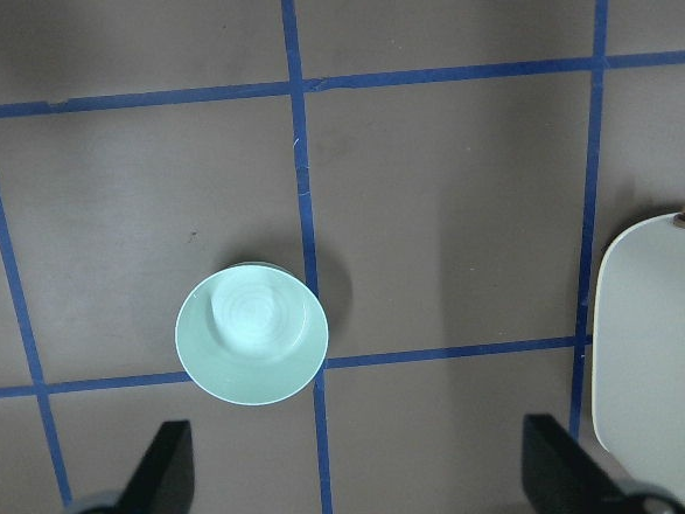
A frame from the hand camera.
1. Robot, how far are your fingertips from the mint-green bowl at (250, 334)? [centimeters]
About 31.3 cm.
